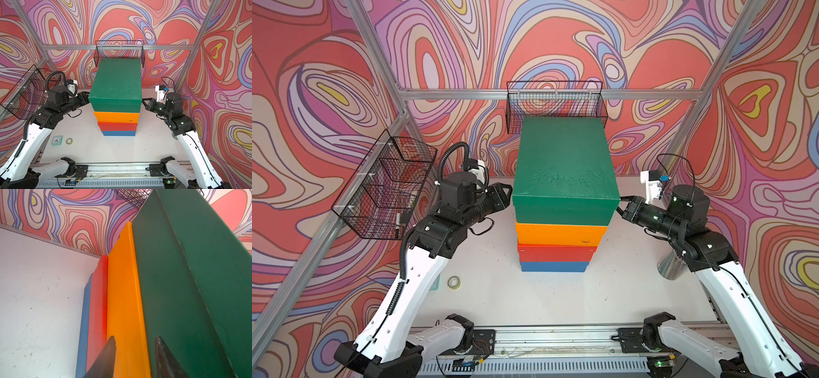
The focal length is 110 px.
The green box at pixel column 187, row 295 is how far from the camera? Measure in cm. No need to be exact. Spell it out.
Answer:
Ten centimetres
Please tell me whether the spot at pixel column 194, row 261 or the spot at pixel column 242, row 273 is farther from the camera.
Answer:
The spot at pixel column 194, row 261
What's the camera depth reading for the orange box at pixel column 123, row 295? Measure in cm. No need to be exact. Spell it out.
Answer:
Twenty centimetres
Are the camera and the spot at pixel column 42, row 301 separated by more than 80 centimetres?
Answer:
No
